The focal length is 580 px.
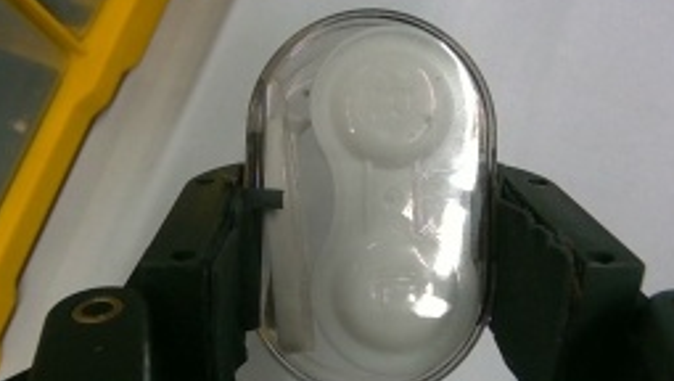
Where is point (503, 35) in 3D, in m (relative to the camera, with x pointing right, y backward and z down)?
(0.072, -0.252, -0.067)

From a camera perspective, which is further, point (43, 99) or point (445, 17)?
point (445, 17)

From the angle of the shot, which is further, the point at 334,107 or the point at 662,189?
the point at 662,189

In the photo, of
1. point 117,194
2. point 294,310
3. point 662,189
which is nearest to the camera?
point 294,310

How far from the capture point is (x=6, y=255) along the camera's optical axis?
0.735 feet

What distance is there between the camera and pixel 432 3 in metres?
0.260

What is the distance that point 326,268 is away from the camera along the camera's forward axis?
0.082m

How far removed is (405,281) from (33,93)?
205mm

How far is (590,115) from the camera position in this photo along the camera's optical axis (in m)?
0.239

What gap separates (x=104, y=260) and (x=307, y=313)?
0.611 ft

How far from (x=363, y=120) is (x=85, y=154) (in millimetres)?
209

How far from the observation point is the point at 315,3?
0.266m

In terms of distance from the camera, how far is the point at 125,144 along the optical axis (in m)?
0.255

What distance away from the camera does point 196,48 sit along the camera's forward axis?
0.873 feet

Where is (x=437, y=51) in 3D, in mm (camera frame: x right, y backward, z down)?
(15, -86, -21)

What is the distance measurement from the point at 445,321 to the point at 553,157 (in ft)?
0.568

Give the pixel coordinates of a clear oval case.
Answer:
(374, 223)

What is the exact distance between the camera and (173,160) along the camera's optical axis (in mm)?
251
